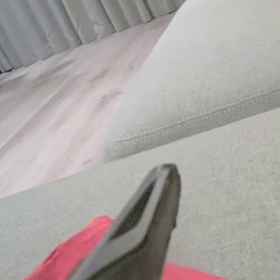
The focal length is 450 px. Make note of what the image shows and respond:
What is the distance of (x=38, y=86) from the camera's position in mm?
3126

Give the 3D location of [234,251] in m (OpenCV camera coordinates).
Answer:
(0.054, 0.065, 0.259)

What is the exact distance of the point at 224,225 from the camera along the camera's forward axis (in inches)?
11.23

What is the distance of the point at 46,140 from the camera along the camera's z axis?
6.689ft

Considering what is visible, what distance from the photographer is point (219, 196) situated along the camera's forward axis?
1.037ft

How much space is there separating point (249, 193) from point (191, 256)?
61mm

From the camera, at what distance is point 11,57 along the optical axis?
4.153m

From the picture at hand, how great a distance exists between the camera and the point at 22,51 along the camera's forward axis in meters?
4.112

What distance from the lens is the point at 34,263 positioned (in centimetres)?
36.1

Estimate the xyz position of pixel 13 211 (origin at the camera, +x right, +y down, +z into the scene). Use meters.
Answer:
(-0.116, 0.069, 0.478)

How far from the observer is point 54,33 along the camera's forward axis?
157.17 inches

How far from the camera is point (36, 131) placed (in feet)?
7.220

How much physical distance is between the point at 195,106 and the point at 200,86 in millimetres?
38

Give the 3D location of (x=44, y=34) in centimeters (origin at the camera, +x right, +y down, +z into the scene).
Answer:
(-73.9, -85.4, 401.3)
